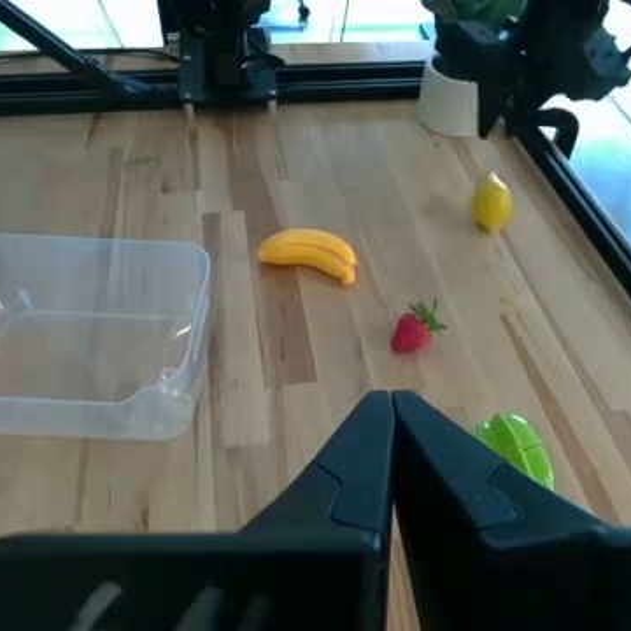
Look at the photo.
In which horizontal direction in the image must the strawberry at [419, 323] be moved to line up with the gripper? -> Left
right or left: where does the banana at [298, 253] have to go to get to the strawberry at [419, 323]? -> Right
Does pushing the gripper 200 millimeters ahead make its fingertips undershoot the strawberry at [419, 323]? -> Yes
